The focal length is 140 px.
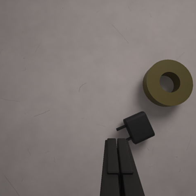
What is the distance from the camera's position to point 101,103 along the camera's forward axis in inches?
8.70

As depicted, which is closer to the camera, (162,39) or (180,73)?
(180,73)

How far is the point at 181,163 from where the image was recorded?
0.677 ft

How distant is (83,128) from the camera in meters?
0.22

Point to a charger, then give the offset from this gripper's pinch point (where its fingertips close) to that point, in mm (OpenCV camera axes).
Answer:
[138,127], offset (44, 6, 99)

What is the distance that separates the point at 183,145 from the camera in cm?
21.0

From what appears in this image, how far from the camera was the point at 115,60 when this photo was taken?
231 millimetres

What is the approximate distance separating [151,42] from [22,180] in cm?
29.2

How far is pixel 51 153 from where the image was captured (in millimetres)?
211

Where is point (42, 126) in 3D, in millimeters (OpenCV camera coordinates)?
(-83, 43, 217)

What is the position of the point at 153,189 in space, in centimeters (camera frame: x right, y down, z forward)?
(8.2, 13.4, 20.2)

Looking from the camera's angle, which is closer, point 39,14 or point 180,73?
point 180,73

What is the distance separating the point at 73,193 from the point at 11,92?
0.577 ft

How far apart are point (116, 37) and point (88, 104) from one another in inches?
4.85

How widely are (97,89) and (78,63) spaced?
52mm

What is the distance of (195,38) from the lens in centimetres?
23.6

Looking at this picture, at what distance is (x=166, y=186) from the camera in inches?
7.95
